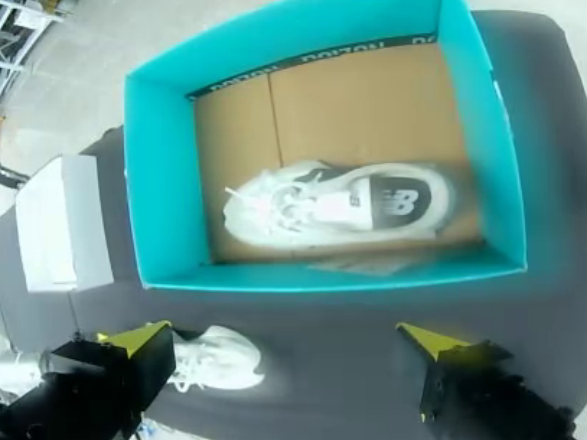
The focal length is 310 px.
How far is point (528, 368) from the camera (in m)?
0.302
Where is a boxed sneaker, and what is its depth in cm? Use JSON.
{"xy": [365, 71], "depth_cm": 36.9}
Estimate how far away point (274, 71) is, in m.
0.417
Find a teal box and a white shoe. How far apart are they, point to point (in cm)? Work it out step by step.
Teal box: at (420, 2), depth ≈ 24.6 cm
White shoe: at (307, 204), depth ≈ 32.7 cm
Gap across the image ≈ 25.0 cm
Depth gap = 32.7 − 24.6 = 8.1 cm
Straight-line distance = √(gap across the image² + depth gap²) = √(25.0² + 8.1²) = 26.3 cm
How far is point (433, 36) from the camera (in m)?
0.317
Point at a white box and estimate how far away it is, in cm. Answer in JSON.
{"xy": [74, 215], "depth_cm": 52.9}
